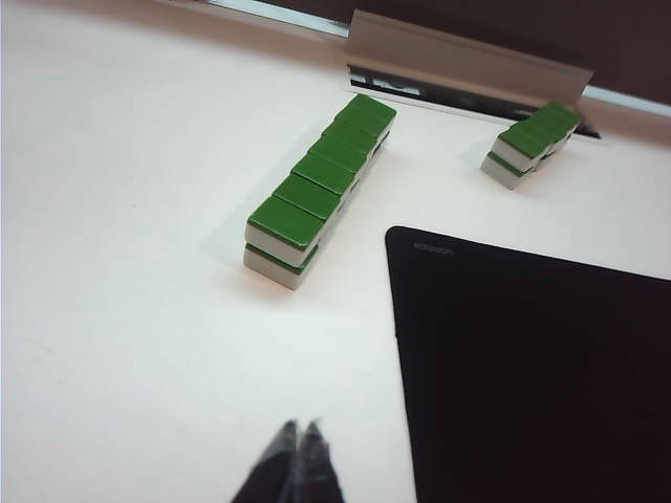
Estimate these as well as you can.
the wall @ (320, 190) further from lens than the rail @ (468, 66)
no
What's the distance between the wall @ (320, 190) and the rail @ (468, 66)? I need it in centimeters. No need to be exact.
roughly 43 cm
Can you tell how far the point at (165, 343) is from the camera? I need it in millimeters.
roughly 284 mm
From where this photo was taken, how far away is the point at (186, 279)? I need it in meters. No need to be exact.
roughly 0.32 m
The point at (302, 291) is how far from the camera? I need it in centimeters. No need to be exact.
roughly 34 cm
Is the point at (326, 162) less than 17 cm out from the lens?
no
